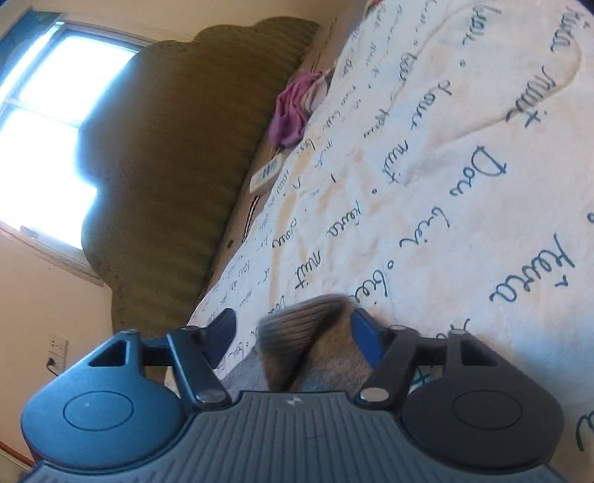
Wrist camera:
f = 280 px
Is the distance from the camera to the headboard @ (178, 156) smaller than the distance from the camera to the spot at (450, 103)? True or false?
false
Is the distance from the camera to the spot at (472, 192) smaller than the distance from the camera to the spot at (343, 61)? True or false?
true
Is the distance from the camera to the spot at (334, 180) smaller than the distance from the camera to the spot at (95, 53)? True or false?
true
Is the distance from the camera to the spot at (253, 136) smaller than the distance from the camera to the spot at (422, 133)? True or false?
false
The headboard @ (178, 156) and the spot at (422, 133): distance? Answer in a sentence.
A string stretched from the headboard @ (178, 156) to the spot at (422, 133) would measure 1.008 m.
